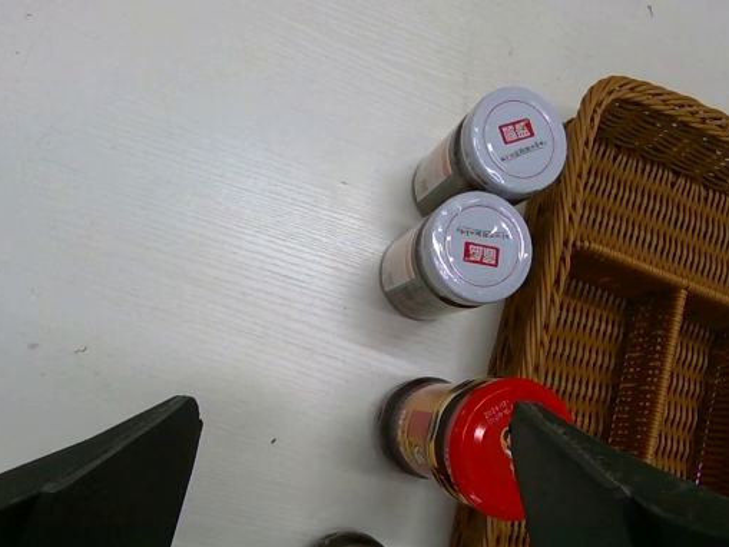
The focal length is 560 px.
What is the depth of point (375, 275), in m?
0.384
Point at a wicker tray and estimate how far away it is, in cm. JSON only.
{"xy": [679, 292], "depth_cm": 37.9}
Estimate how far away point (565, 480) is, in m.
0.107
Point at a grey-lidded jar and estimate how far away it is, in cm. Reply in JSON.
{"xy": [504, 151], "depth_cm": 30.8}
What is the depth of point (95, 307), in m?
0.337
